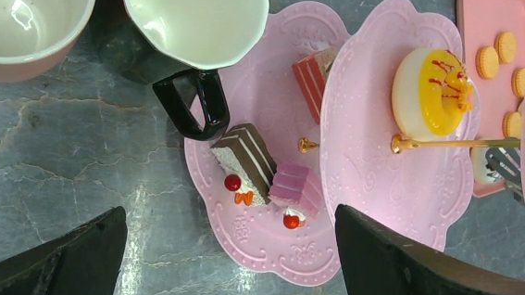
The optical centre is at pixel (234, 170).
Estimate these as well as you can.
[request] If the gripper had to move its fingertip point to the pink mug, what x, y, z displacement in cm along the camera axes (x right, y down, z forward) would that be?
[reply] -13.7, -12.3, 7.7
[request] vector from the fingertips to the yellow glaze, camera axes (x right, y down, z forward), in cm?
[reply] 14.9, -7.6, 10.0
